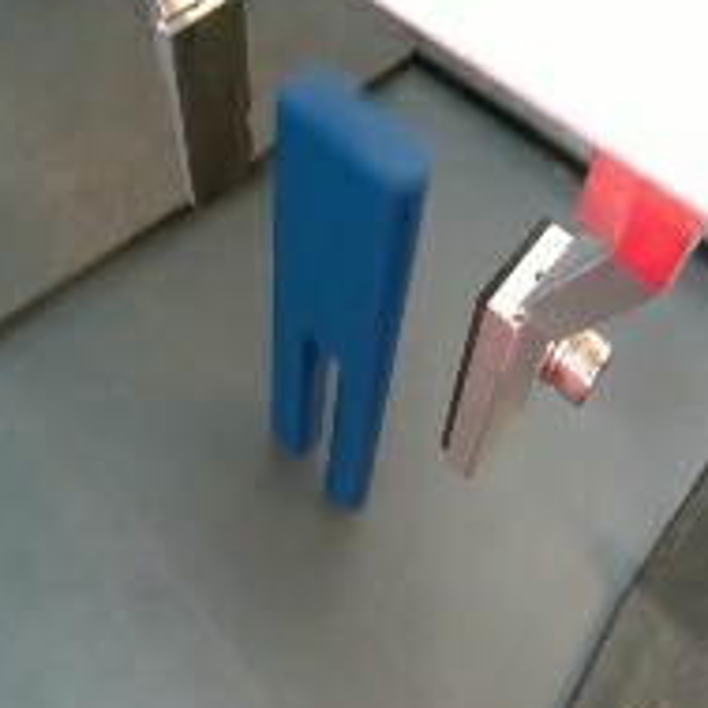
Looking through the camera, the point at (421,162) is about 127 mm away.
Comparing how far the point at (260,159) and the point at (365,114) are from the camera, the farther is the point at (260,159).
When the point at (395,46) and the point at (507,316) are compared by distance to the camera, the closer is the point at (507,316).
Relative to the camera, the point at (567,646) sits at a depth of 182 mm.
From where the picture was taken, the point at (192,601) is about 173 mm away.
